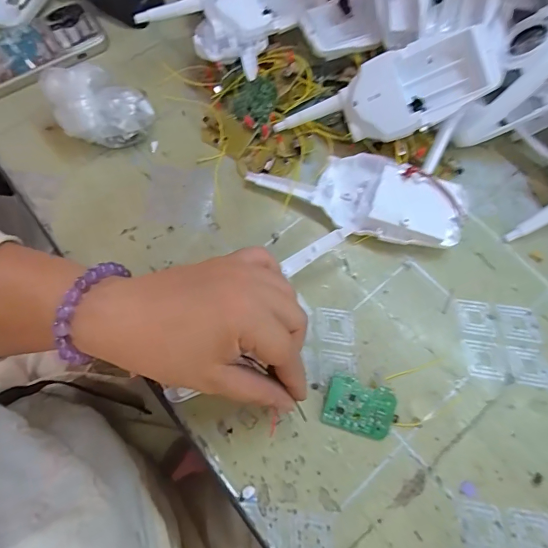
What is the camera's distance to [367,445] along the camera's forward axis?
250mm

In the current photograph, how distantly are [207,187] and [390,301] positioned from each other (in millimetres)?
175

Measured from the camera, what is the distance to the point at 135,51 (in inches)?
15.73

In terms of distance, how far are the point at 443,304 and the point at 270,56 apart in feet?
0.885

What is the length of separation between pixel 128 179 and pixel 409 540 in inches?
12.99

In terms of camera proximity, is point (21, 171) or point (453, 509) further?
point (21, 171)

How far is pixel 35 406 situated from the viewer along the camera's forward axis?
32.9 cm

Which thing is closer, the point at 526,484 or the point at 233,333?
the point at 233,333

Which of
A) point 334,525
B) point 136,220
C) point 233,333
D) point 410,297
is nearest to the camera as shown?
point 233,333

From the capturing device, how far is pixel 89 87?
1.065ft

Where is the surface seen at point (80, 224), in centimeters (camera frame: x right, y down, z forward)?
(-15.7, -4.0, 32.0)

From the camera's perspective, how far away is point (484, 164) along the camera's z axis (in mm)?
329

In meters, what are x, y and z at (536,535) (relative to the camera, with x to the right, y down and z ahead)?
(0.153, 0.152, 0.228)

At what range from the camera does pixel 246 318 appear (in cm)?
19.3

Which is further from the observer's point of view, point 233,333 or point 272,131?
point 272,131

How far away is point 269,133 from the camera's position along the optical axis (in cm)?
34.1

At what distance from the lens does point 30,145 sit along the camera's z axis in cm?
35.5

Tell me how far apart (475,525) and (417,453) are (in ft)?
0.156

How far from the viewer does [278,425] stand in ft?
0.836

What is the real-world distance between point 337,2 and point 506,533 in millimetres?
419

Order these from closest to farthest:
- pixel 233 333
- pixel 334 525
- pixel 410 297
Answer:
pixel 233 333
pixel 334 525
pixel 410 297

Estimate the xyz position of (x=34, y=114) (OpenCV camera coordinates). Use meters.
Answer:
(-0.225, -0.150, 0.369)

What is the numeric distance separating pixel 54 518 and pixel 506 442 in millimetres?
287
